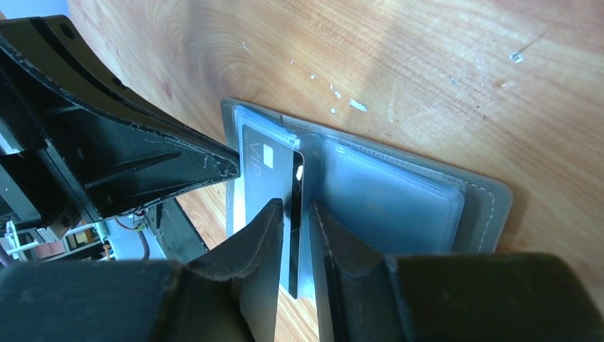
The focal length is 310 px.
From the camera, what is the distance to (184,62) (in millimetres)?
223

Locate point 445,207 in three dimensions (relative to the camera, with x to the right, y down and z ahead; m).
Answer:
(0.049, 0.013, 0.101)

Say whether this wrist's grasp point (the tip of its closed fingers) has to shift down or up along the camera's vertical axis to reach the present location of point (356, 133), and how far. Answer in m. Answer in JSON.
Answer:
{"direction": "up", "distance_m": 0.033}

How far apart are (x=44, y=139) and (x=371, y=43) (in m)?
0.149

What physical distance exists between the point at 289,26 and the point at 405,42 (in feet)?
0.190

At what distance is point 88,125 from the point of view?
5.97 inches

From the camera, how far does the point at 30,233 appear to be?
0.474 feet

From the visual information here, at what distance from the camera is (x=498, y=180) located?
9.1cm

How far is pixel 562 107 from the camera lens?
7.6cm

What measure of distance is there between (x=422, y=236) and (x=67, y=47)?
18.3 cm

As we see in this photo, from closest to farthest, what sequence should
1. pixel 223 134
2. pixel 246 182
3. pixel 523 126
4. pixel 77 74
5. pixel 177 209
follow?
1. pixel 523 126
2. pixel 77 74
3. pixel 246 182
4. pixel 223 134
5. pixel 177 209

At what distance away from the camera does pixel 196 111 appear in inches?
9.01

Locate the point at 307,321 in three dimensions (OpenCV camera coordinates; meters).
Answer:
(0.005, 0.097, 0.195)

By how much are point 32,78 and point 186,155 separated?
7.3 cm

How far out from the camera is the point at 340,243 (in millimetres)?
88

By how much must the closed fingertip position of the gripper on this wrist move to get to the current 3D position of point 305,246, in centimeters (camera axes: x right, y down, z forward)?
(1.0, 2.2, 0.9)

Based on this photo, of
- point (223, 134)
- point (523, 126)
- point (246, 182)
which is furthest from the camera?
point (223, 134)

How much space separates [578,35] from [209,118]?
0.195 m

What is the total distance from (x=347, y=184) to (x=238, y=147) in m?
0.079

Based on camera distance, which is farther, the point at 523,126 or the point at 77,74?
the point at 77,74

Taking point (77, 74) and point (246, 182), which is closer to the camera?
point (77, 74)

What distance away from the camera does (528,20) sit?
7.6 cm

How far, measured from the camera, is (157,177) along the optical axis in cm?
17.4

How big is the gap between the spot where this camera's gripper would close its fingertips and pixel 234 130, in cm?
6.5

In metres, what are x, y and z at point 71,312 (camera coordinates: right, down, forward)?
(-0.023, 0.015, 0.031)

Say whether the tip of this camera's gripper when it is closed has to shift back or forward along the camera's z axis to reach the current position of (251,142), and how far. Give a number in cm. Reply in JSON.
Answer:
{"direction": "forward", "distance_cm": 1.8}

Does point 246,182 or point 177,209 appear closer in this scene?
point 246,182
